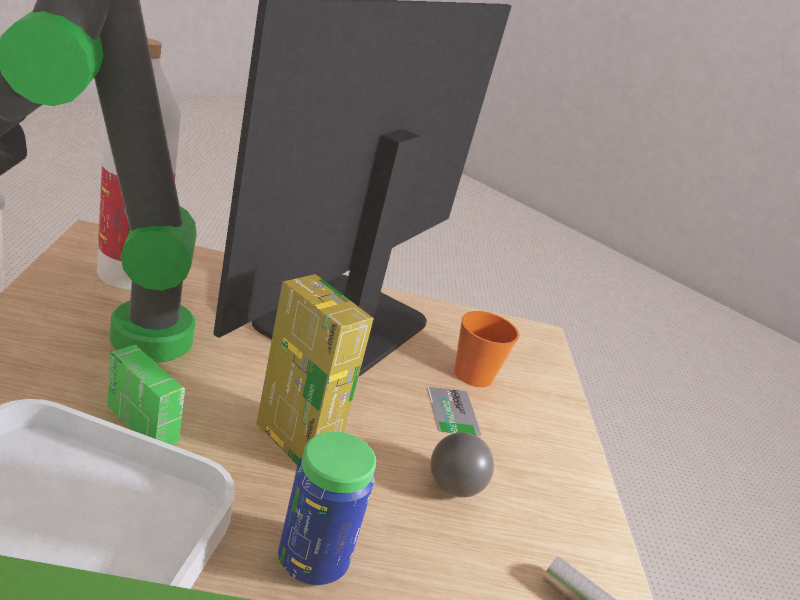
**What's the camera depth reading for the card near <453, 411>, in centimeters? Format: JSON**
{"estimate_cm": 89.4}

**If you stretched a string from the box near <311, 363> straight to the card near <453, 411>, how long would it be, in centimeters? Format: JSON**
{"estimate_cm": 25.9}

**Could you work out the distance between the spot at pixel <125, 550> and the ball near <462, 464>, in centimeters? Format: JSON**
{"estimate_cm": 31.9}

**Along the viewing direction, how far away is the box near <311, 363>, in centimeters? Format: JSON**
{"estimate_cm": 69.8}

